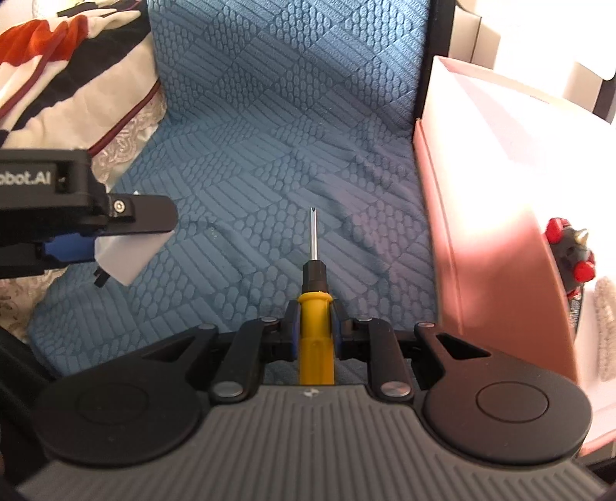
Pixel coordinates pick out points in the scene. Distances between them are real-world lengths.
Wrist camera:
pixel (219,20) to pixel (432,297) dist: 0.380 m
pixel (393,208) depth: 0.258 m
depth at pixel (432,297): 0.202 m
